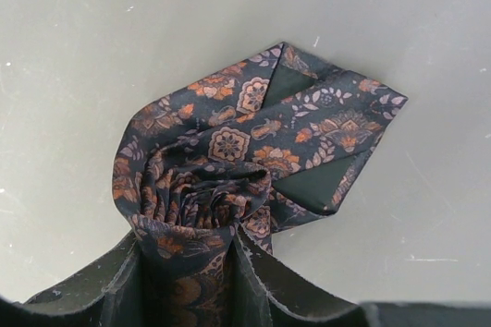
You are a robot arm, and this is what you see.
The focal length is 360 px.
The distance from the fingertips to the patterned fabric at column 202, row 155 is 0.031 m.
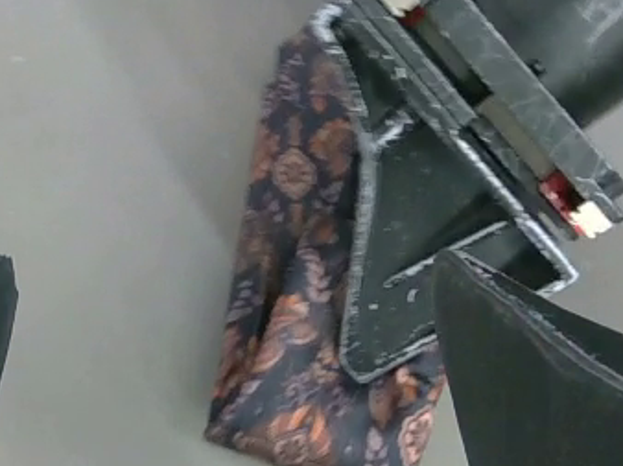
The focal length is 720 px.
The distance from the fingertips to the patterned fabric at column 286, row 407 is 0.096 m.
